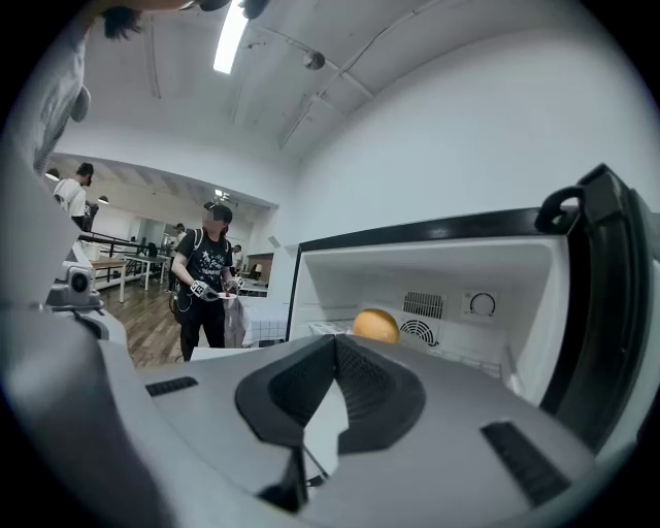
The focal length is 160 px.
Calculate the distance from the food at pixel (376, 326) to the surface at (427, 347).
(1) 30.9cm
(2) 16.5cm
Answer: 2
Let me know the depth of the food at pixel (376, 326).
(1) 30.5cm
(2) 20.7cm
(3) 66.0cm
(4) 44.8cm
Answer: 2
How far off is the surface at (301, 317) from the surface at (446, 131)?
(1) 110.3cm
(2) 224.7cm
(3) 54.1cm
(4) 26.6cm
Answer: 1
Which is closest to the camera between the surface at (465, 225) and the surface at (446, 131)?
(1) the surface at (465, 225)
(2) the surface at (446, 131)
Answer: 1
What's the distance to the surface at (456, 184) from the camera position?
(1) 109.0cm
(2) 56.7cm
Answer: 2
